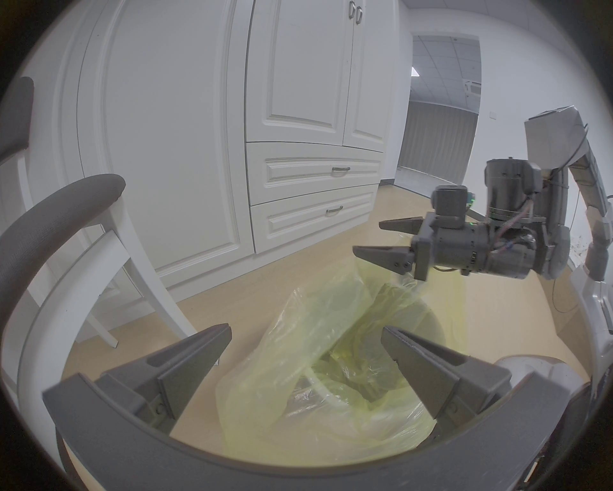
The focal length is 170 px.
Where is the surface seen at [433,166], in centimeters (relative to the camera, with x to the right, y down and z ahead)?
(448.2, -280.8, 459.3)

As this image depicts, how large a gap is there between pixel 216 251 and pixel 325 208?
18.49 inches

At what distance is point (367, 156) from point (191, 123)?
73.9 centimetres

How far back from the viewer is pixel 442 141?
4.173 metres

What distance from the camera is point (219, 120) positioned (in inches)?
11.99

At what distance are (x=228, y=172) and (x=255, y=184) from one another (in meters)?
0.088

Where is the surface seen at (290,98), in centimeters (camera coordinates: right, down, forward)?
(-4.6, -42.2, 37.6)

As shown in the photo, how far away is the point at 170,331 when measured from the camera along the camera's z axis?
1.224 feet

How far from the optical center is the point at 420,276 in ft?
0.496

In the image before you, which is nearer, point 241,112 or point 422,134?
point 241,112

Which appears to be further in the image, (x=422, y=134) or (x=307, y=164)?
(x=422, y=134)

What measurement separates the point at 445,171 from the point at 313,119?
662.0 cm

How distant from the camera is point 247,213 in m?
0.483

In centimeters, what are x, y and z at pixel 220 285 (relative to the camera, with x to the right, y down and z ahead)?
(-30.9, 14.2, 54.4)

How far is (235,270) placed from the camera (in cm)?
56.3

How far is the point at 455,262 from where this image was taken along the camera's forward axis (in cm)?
13.4

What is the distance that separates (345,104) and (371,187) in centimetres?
48.6

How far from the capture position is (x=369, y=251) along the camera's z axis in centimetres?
18.2

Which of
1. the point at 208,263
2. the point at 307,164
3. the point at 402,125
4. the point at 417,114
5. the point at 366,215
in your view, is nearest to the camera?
the point at 208,263

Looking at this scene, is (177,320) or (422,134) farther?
(422,134)

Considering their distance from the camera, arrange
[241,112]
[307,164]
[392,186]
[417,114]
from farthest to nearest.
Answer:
[417,114], [392,186], [307,164], [241,112]

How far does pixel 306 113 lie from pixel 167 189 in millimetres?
449

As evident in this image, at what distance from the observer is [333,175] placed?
0.637m
